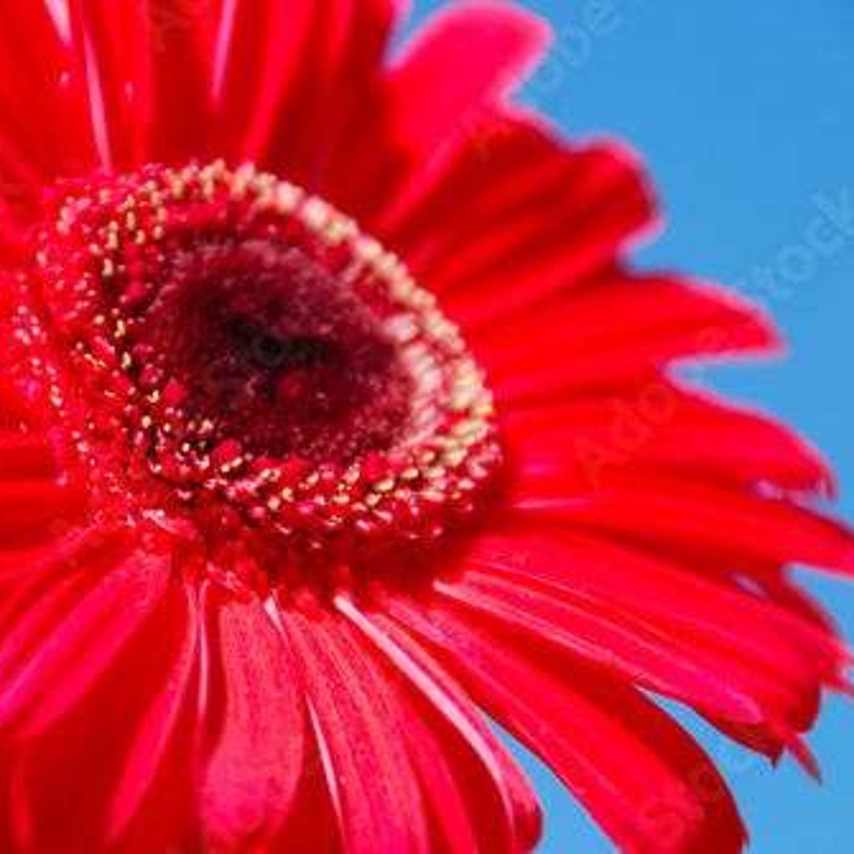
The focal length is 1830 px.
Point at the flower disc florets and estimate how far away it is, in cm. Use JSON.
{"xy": [240, 368], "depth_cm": 14.1}
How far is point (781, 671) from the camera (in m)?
0.12
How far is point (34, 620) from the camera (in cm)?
10.5
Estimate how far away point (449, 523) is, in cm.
13.9
